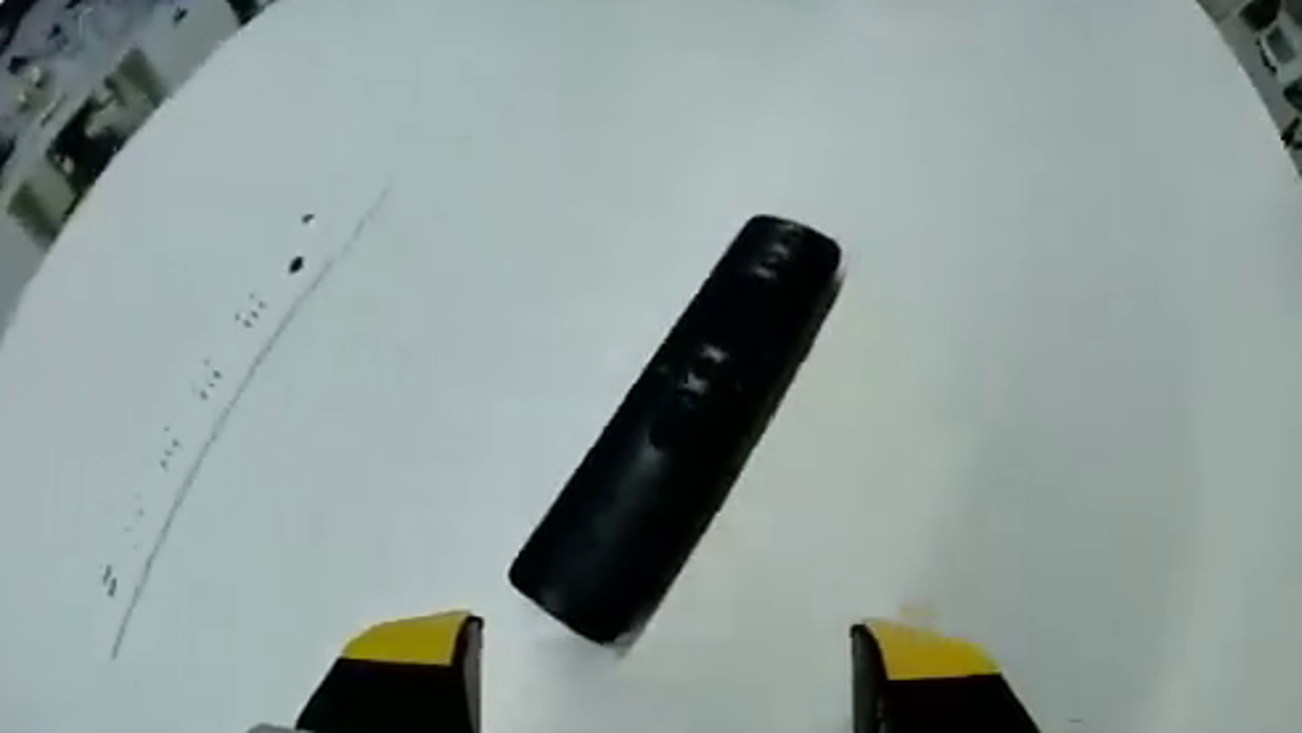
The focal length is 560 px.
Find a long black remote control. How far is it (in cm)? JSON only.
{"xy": [602, 562], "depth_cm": 15.3}
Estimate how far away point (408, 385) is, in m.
0.203
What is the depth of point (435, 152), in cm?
27.3
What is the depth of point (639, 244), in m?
0.225
